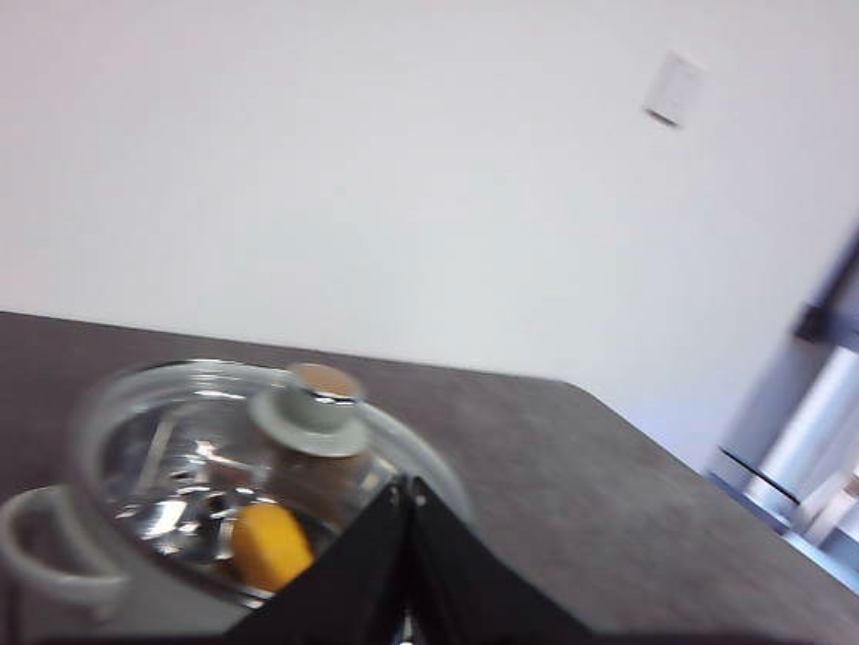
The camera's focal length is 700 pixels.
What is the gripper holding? Nothing, as far as can be seen.
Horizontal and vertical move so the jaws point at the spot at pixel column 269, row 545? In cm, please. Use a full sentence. Getting the TCP in line with the spot at pixel column 269, row 545 takes 8 cm left and 18 cm down.
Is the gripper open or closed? The gripper looks closed, with its fingertips together.
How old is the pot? Can't tell from the photo.
